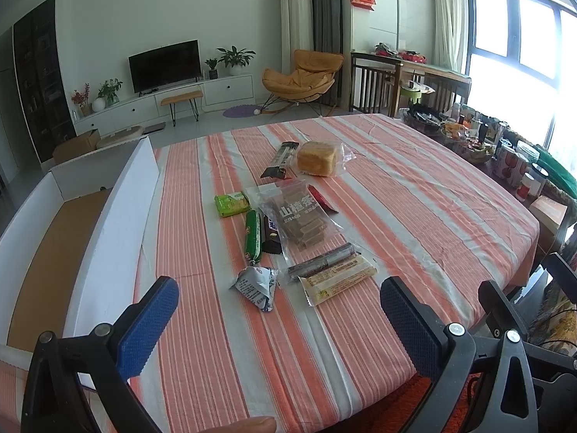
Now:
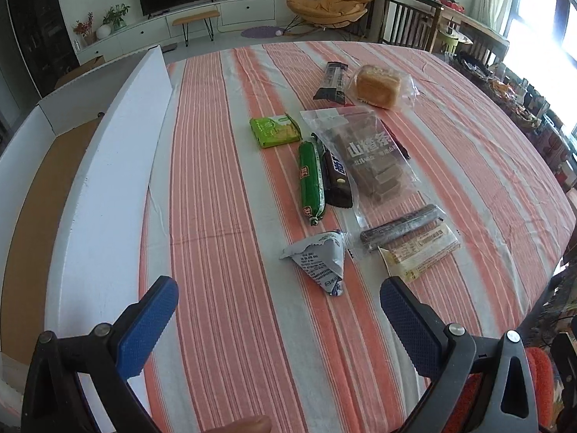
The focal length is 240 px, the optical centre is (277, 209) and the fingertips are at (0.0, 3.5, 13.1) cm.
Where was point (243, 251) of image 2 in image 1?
[204, 285]
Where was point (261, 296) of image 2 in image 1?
[215, 313]
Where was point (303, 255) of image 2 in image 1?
[240, 282]
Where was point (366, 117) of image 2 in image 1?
[297, 186]
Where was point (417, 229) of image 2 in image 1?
[333, 262]
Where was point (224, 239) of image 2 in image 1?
[192, 278]
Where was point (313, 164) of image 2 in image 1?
[255, 225]
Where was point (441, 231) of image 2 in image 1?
[355, 261]
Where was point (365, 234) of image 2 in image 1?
[290, 269]
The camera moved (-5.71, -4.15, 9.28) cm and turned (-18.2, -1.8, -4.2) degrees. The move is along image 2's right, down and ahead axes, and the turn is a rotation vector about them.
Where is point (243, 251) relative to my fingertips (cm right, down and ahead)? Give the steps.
Same point in image 1: (204, 285)
Lens distortion: too large to triangulate
Depth: about 20.9 cm
Right of the camera = (x - centre x) * depth / focal length = (243 - 277) * 20.9 / 240 = -3.0 cm
Down from the camera = (y - centre y) * depth / focal length = (251 - 209) * 20.9 / 240 = 3.7 cm
From the fingertips = (right, down, depth) - fingertips = (-3.0, 3.7, 20.9) - (0.0, 3.5, 13.1) = (-3.0, 0.2, 7.8) cm
Between the fingers? no
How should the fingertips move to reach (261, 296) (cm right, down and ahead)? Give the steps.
Same point in image 1: (215, 313)
Lens distortion: too large to triangulate
Depth: about 18.7 cm
Right of the camera: about -1.3 cm
Down from the camera: about 7.2 cm
From the fingertips = (right, down, depth) - fingertips = (-1.3, 7.2, 18.7) - (0.0, 3.5, 13.1) = (-1.3, 3.7, 5.6) cm
Between the fingers? no
